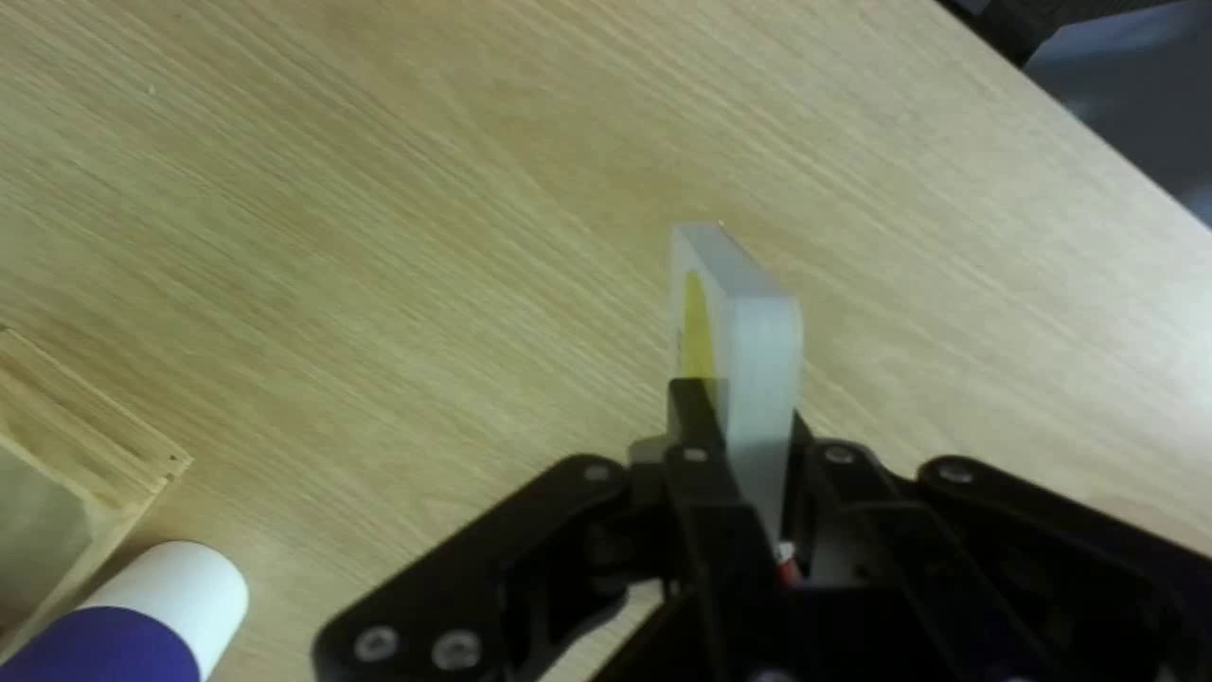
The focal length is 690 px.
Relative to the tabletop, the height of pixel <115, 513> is 3.1 cm.
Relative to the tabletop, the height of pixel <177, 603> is 4.0 cm.
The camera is 33.6 cm above the tabletop.
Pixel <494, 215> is 0.0 cm above the tabletop.
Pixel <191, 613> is 4.0 cm above the tabletop.
